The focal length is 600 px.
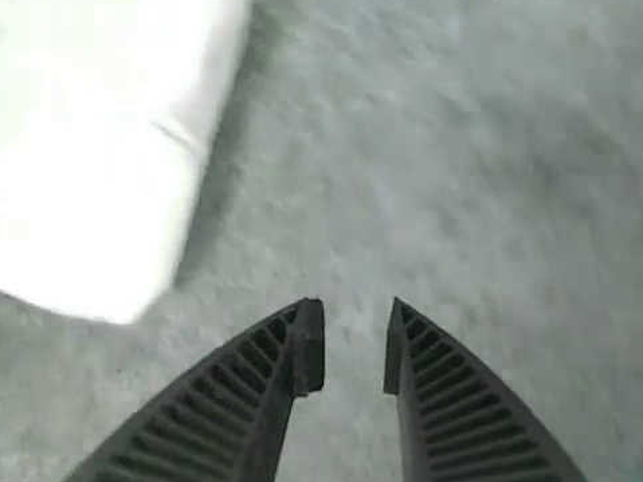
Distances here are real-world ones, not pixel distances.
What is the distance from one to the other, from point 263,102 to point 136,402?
13.7 cm

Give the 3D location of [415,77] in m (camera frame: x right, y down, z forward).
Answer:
(0.039, -0.068, 0.248)

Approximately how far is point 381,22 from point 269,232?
0.325ft

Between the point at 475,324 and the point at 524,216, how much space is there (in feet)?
0.17

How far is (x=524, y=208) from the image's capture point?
0.26 metres

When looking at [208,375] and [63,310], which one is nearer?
[208,375]

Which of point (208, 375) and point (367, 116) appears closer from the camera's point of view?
point (208, 375)

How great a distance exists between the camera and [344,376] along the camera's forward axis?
10.45 inches

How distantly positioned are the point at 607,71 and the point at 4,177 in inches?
9.94

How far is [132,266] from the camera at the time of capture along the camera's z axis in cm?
25.7

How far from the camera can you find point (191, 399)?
0.10 metres

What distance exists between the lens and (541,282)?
0.856 feet

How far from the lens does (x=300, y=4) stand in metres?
0.24

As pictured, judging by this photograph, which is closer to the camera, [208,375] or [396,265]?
[208,375]

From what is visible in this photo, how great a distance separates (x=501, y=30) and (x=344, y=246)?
11.2cm

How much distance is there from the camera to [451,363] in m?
0.11

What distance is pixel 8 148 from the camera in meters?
0.25

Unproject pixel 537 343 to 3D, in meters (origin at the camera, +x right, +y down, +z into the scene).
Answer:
(0.096, 0.045, 0.265)

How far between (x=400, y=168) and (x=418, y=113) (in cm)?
2.4

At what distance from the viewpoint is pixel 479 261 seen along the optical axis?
0.26m

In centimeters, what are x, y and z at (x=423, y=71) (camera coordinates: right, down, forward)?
(4.3, -7.1, 24.8)
